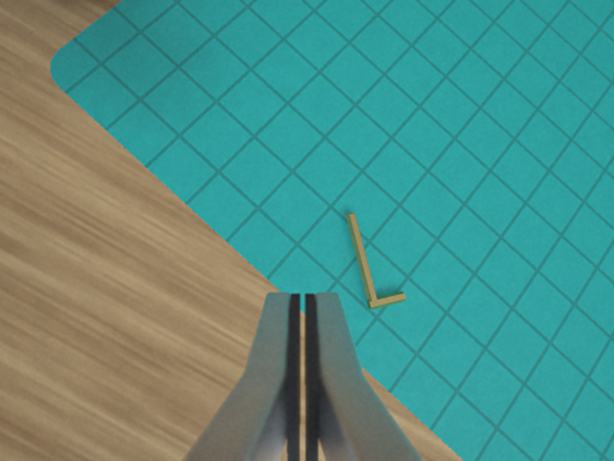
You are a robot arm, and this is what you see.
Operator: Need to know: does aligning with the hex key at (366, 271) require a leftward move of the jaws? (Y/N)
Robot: N
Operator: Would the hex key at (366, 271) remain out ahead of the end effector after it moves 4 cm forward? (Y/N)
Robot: Y
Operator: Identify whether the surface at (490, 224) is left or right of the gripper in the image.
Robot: right
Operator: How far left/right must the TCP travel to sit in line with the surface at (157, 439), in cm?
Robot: left by 5.2 cm
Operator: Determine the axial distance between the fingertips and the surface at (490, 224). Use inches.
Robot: about 5.1 in
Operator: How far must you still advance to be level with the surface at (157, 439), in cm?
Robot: about 5.9 cm
